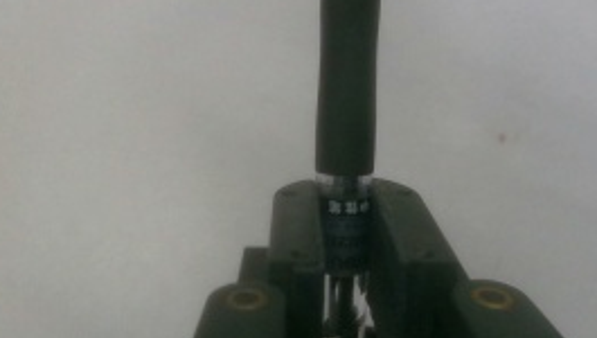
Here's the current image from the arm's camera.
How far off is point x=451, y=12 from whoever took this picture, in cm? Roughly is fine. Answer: 19 centimetres
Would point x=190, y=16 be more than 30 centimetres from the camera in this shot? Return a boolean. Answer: False
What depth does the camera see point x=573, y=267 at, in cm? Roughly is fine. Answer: 16 centimetres
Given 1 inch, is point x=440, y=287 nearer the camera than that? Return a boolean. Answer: False
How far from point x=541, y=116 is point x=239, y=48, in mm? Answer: 112 millimetres
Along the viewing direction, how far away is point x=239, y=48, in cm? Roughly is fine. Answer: 19 centimetres
